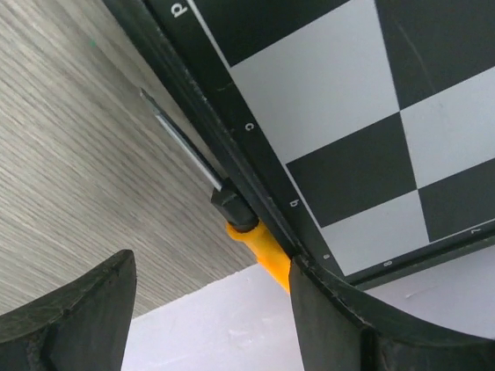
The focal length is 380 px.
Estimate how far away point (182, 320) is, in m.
0.213
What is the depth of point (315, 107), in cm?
10.2
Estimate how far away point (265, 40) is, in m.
0.088
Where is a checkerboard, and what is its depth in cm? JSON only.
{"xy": [421, 98], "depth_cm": 10.3}
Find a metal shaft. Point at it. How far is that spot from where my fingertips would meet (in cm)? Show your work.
Where the fingertips would meet: at (211, 262), depth ≈ 14.9 cm
Metal shaft: at (170, 127), depth ≈ 12.5 cm
Forward = object depth − fingertip depth = 12.5 − 14.9 = -2.4 cm
Right of the fingertips ≈ -1.3 cm
Down from the fingertips ≈ -4.7 cm
Distance = √(forward² + right² + down²) = √((-2.4)² + (-1.3)² + (-4.7)²) = 5.4 cm
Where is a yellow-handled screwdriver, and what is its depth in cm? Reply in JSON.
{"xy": [247, 230], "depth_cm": 14.3}
